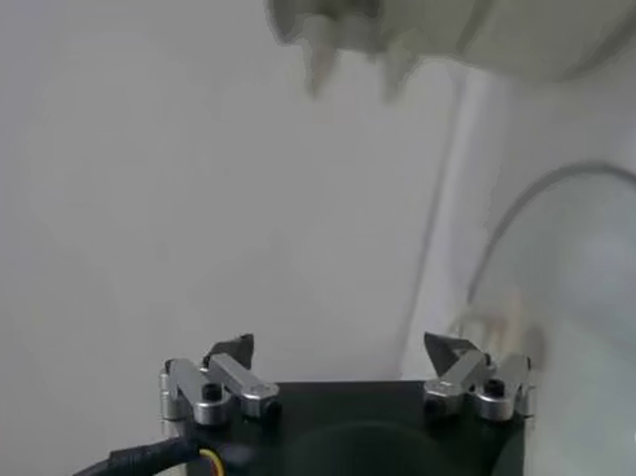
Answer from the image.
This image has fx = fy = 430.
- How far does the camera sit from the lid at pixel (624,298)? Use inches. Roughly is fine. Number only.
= 9
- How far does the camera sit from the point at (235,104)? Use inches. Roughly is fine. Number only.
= 25
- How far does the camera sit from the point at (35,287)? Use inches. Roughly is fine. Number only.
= 28
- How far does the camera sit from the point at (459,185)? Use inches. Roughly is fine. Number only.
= 22
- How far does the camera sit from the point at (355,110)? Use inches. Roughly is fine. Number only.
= 25
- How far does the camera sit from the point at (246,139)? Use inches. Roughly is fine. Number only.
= 26
